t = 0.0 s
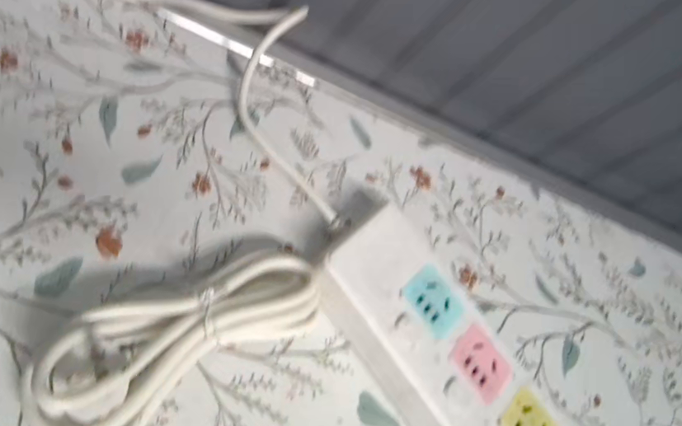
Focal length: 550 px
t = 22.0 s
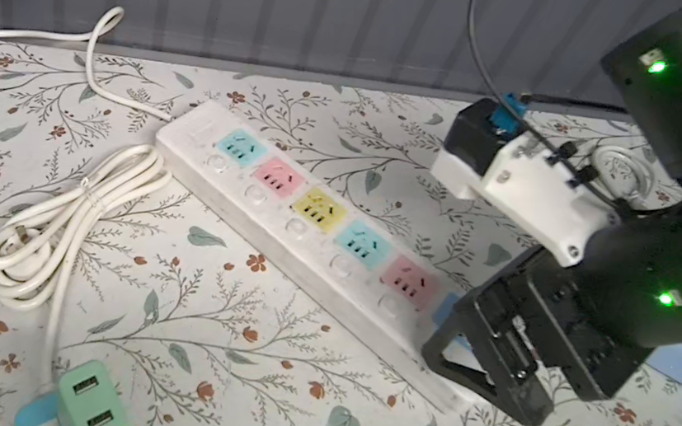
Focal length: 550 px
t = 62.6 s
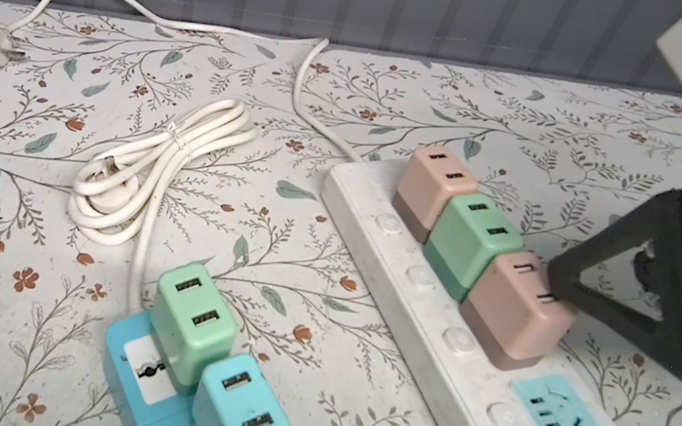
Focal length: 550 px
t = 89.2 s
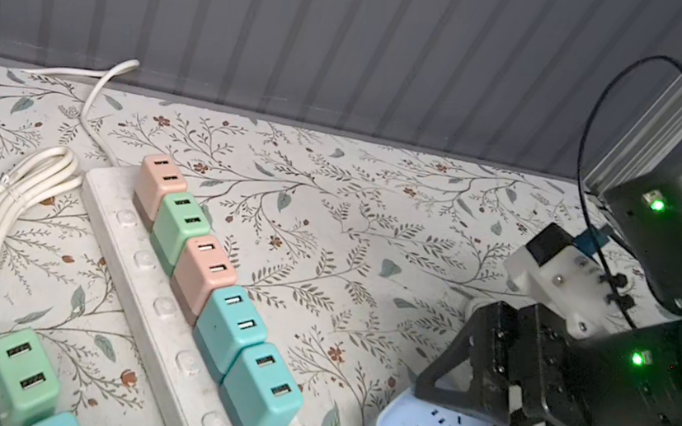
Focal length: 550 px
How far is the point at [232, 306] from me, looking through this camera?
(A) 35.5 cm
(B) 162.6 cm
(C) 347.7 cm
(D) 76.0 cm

A

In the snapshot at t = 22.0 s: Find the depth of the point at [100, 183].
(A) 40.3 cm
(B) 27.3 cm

A

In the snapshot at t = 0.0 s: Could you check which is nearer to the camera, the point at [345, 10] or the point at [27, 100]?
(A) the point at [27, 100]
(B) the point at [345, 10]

A

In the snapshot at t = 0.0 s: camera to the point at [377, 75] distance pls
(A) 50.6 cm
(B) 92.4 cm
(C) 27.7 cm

A

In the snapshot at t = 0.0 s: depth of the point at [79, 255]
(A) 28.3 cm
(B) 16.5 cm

A

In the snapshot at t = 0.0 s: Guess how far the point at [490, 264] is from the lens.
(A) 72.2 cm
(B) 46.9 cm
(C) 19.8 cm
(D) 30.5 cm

B

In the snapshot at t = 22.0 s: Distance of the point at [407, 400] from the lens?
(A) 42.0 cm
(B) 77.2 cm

A

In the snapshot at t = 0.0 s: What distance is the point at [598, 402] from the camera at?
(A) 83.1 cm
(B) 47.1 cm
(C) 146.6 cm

B

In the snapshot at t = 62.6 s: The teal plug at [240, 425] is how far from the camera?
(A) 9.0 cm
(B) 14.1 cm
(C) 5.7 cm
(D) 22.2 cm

D

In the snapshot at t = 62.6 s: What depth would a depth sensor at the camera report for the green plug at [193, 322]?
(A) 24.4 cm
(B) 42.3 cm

A

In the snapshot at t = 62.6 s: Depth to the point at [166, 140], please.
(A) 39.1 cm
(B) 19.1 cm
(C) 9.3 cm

A

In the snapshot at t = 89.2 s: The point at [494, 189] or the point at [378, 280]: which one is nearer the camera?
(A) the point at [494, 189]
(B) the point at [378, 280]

B

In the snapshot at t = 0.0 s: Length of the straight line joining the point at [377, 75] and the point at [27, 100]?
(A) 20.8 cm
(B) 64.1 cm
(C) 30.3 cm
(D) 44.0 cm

C

